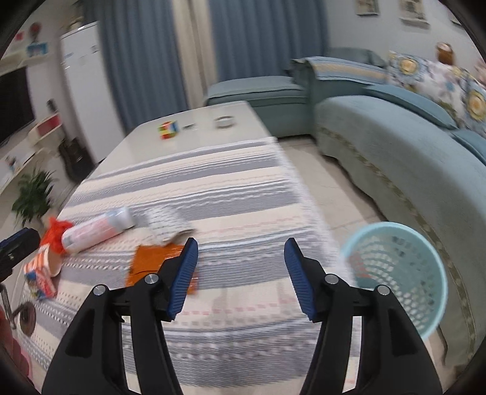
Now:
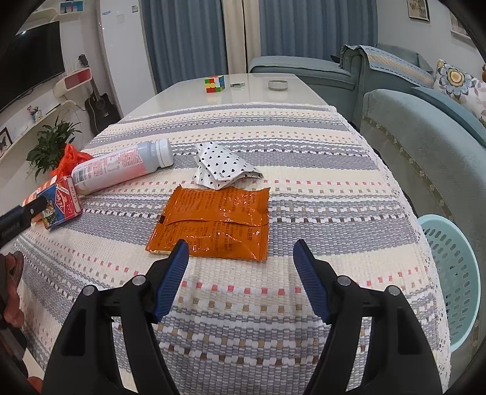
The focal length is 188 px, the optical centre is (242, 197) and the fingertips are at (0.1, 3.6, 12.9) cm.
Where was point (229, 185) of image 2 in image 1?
[171, 242]
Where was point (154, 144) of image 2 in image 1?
[118, 212]
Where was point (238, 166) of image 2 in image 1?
[175, 228]
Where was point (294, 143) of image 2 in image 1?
[226, 192]
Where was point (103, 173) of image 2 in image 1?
[86, 237]
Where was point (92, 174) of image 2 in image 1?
[78, 238]
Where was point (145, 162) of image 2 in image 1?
[115, 227]
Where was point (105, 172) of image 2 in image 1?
[88, 237]
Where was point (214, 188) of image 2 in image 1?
[161, 245]
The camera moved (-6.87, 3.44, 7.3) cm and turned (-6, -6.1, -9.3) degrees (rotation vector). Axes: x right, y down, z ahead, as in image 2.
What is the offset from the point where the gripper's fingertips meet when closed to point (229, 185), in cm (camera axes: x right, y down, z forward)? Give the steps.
Same point in image 1: (171, 242)
Lens distortion: too large to triangulate
Depth by eye ≈ 19.3 cm
Right of the camera = (x - centre x) · depth / focal length = (229 - 242) · 19.3 / 188 = -1.3 cm
Down from the camera = (y - centre y) · depth / focal length = (185 - 197) · 19.3 / 188 = -1.2 cm
Offset = (right, down, depth) - fingertips = (-1.3, -1.2, 19.3) - (0.1, 3.6, 12.9) = (-1.4, -4.8, 6.4) cm
Is that point where the fingertips would close? no
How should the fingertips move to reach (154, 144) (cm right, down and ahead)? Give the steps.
Same point in image 1: (118, 212)
Lens distortion: too large to triangulate
Depth by eye ≈ 22.5 cm
Right of the camera ≈ -11.9 cm
Down from the camera ≈ -7.1 cm
Offset = (right, down, depth) - fingertips = (-11.9, -7.1, 22.5) - (0.1, 3.6, 12.9) = (-12.0, -10.7, 9.6) cm
Is that point where the fingertips would close? no
